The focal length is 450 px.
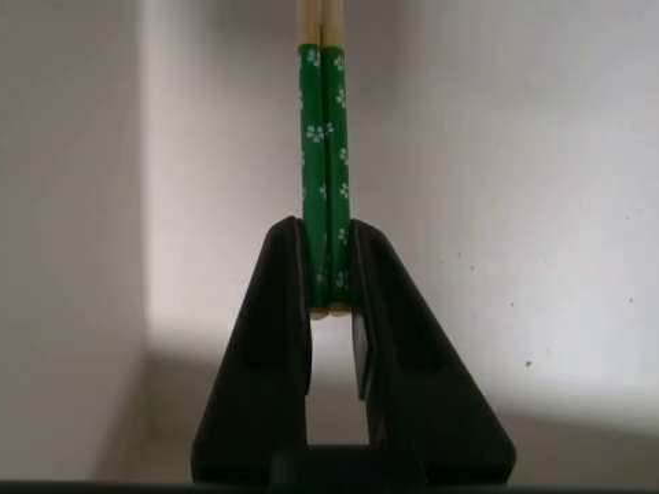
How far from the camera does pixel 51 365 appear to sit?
17.5cm

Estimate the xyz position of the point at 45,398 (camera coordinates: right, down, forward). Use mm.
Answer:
(-116, 62, 174)

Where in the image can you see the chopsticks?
(321,151)

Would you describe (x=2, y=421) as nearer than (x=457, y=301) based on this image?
Yes

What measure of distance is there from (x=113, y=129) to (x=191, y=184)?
4.7cm

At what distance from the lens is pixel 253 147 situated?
0.709 ft

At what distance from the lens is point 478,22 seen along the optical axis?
0.613 feet

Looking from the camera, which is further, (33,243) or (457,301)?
(457,301)

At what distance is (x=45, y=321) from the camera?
167mm

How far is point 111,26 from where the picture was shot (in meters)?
0.178

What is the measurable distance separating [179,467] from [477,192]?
0.747 feet

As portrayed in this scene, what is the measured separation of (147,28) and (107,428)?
0.202m

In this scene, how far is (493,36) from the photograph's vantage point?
188 millimetres

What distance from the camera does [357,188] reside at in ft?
0.725

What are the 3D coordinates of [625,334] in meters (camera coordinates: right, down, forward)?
(0.148, 0.044, 0.238)

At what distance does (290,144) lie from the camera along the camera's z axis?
214mm

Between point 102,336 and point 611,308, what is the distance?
0.827ft
